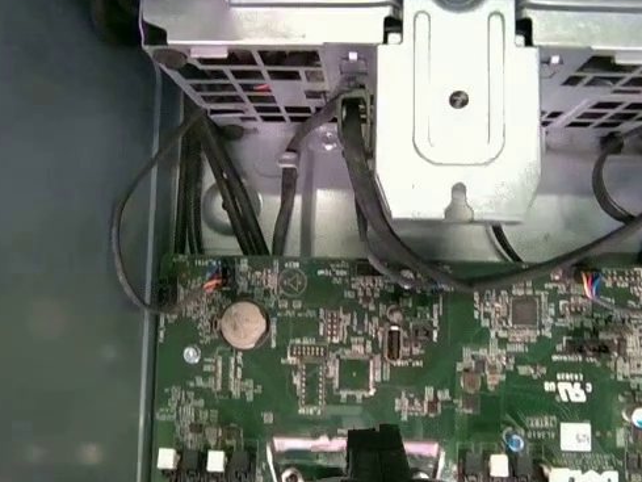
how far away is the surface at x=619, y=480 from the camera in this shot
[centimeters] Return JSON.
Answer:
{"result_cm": 21.7}
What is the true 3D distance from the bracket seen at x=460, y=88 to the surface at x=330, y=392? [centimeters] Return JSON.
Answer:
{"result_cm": 14.0}
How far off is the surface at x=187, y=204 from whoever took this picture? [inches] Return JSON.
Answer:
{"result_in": 10.0}
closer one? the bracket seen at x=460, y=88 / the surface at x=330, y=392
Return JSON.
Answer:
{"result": "bracket seen at x=460, y=88"}
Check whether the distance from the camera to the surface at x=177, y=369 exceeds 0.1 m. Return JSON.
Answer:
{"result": true}
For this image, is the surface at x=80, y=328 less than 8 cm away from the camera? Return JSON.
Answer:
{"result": false}
